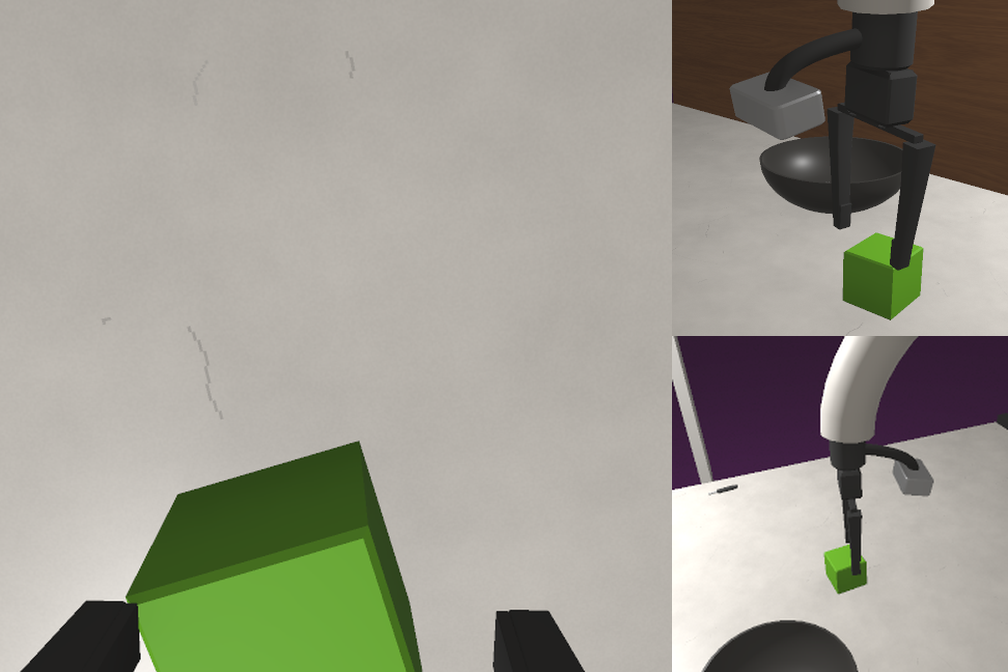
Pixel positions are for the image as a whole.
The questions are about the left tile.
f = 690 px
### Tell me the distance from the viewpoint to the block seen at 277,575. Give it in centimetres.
12.9 centimetres

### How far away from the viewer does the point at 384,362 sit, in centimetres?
17.0 centimetres

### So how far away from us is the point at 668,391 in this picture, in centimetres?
17.2 centimetres

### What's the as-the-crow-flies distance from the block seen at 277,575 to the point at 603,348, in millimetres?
97 millimetres

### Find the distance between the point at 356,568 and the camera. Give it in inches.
5.1 inches

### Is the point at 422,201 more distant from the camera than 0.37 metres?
no

